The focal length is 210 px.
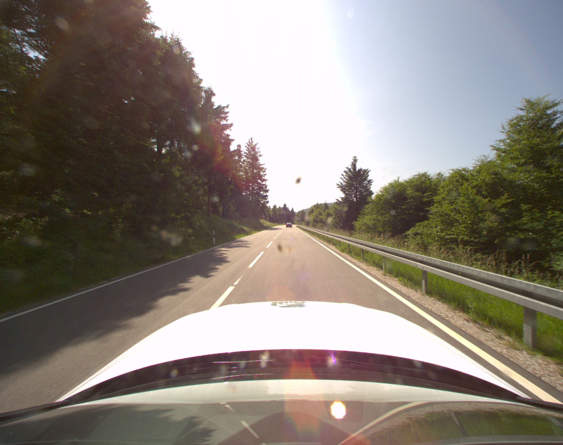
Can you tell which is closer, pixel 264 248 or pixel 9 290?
pixel 9 290

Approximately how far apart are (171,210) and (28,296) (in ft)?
30.1

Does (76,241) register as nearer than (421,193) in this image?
Yes

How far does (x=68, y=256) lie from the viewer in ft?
23.2

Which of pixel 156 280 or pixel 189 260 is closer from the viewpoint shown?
pixel 156 280

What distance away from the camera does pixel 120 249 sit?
30.9 feet

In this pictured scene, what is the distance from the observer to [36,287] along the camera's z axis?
5.08 meters

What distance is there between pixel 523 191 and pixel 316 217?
49434mm

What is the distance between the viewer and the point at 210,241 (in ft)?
54.3

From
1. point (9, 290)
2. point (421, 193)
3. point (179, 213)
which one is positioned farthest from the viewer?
point (421, 193)

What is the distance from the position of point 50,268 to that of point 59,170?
3.61m

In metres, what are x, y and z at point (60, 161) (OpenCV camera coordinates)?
(-7.83, -2.05, 7.32)

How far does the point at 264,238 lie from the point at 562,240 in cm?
1809

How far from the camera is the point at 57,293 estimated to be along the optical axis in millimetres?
5101

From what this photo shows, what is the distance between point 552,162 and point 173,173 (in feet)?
61.0

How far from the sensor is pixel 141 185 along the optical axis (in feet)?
37.4

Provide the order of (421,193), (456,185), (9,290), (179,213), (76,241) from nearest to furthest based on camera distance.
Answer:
(9,290) → (76,241) → (456,185) → (179,213) → (421,193)

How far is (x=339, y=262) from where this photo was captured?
305 inches

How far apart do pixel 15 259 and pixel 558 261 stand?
16.7 meters

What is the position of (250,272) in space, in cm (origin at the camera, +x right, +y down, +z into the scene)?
(-107, 157, 650)

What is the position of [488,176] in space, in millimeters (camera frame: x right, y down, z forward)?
(9704, -2087, 10068)

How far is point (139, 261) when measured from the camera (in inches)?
331

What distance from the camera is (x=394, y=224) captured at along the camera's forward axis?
63.9 feet
